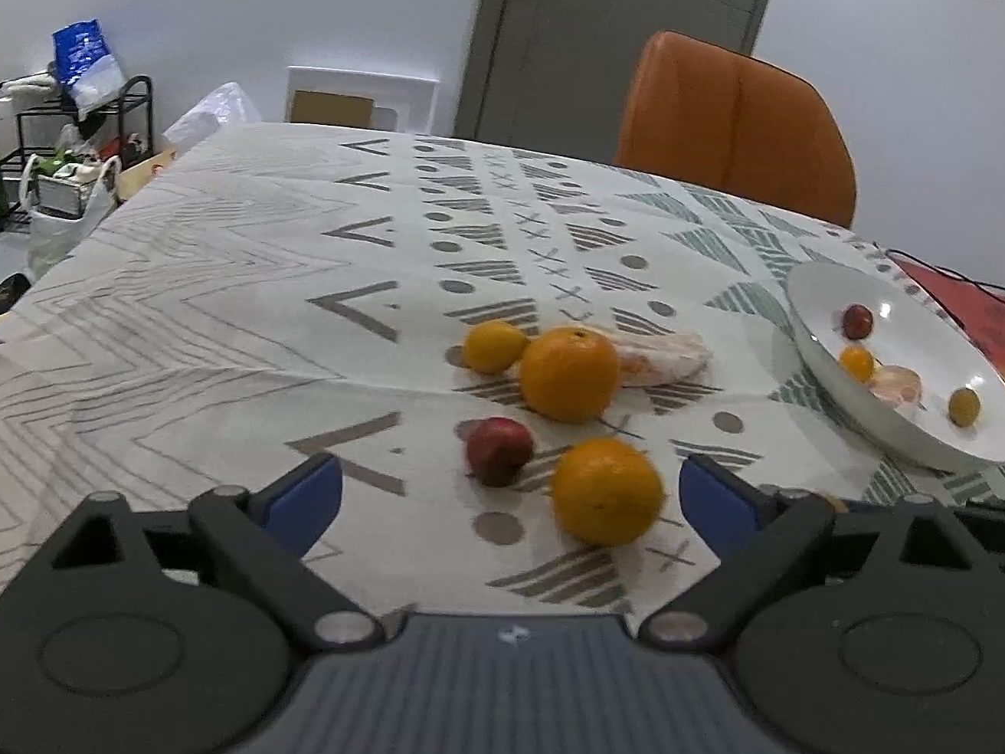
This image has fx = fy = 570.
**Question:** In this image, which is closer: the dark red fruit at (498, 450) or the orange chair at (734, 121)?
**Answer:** The dark red fruit is in front.

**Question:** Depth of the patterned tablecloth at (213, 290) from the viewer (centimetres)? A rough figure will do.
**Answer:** It's roughly 25 cm from the lens.

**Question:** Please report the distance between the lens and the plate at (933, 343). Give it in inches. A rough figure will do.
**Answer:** The camera is 14 in from the plate at (933, 343).

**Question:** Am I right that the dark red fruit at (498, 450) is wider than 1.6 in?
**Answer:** no

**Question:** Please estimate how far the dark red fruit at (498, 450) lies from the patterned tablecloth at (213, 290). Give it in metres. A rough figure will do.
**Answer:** It comes to 0.17 m.

